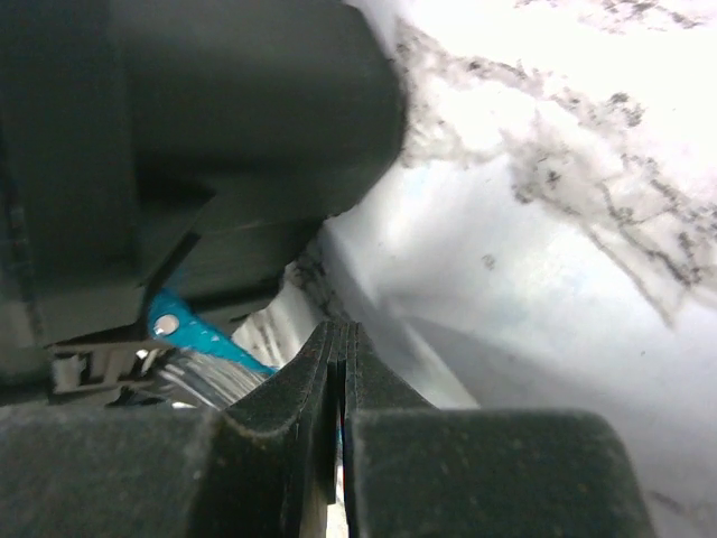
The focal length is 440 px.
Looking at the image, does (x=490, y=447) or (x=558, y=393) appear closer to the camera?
(x=490, y=447)

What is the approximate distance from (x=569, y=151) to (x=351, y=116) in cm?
5.9

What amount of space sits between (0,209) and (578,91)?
4.61 inches

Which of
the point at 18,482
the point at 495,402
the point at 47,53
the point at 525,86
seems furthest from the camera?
the point at 495,402

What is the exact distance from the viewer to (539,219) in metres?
0.111

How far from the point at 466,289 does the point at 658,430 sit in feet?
0.192

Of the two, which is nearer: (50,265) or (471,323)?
(50,265)

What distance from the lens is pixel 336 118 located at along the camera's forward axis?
12.2 centimetres

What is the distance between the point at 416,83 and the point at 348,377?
95 millimetres

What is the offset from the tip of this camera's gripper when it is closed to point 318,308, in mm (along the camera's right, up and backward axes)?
(-14, 2, -60)

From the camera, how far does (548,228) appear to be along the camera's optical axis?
0.359 feet

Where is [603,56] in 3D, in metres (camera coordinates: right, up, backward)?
(0.052, 0.046, -0.093)

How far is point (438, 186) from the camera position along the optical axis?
0.449ft

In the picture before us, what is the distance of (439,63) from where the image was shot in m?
0.129

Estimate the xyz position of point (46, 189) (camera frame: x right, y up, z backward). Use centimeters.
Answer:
(-5.5, 1.4, -7.6)

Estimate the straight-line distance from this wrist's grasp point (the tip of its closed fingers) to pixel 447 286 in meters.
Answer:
0.038

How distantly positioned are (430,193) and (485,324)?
0.145 feet

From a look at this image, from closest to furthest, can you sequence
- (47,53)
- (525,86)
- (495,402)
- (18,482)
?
(18,482) → (47,53) → (525,86) → (495,402)

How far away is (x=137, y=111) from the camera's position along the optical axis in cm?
8.8

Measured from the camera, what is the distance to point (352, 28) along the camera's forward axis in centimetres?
13.9

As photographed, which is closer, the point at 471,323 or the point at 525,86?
the point at 525,86

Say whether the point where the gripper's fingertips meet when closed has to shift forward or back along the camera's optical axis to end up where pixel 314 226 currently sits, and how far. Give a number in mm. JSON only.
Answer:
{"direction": "forward", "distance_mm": 33}

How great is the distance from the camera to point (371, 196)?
16.4 cm

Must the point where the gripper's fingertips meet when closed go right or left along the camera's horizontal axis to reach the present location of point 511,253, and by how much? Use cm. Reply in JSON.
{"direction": "right", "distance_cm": 4.7}

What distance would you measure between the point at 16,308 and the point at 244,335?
21.2 centimetres

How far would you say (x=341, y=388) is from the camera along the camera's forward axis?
0.286 feet

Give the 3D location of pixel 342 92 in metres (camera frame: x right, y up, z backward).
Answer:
(-0.005, 0.050, -0.123)
